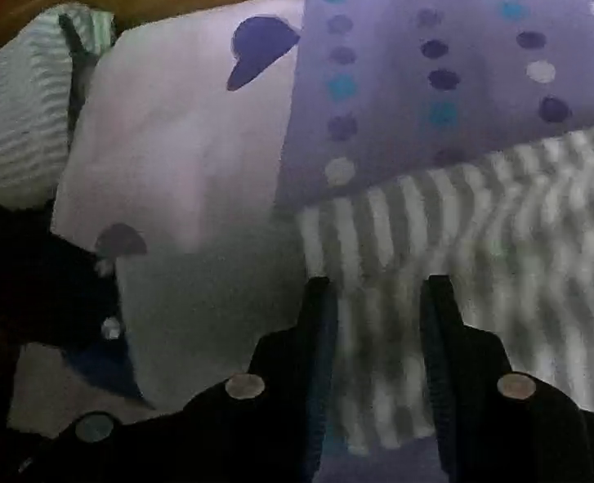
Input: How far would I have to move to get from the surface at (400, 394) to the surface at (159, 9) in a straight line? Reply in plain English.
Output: Close to 9.5 inches.
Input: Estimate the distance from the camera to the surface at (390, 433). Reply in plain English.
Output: It's roughly 5.3 inches from the lens.
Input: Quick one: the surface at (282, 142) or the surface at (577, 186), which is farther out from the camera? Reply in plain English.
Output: The surface at (282, 142), I'd say.
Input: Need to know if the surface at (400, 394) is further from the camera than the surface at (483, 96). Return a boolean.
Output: false
